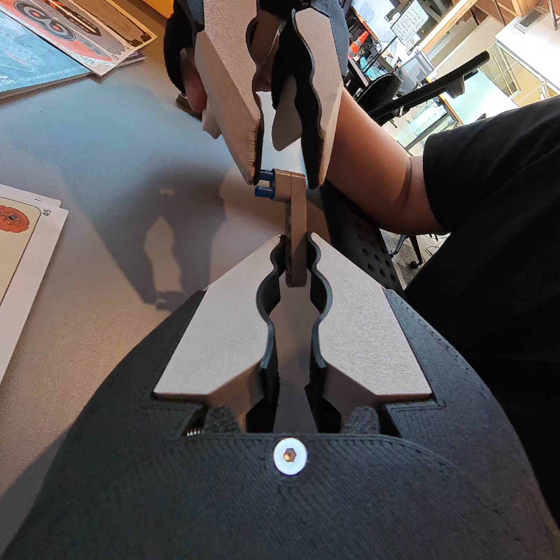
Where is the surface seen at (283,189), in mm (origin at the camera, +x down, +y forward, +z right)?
(-43, 127, 2)

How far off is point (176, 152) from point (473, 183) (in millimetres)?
294

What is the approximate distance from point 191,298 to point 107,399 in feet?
0.117

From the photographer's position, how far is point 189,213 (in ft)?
0.690

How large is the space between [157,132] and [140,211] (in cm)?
8.6

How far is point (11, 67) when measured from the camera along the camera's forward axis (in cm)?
17.3

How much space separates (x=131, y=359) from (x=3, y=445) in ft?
0.254

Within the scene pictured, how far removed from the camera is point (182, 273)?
18.4 centimetres

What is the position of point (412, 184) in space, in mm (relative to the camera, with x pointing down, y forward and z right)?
(-119, 324, 164)

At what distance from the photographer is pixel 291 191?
0.129 meters

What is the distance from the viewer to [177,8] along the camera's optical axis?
125 mm

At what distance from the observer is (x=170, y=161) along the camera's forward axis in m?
0.222

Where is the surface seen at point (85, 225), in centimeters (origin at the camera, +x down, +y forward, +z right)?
(-3.1, 16.1, -10.7)

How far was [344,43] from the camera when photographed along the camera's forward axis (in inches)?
5.74

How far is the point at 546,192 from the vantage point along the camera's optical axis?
22.2cm

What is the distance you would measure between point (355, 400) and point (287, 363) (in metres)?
0.139

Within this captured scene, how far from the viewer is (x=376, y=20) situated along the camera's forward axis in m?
3.240

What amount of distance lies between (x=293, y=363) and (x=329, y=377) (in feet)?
0.456
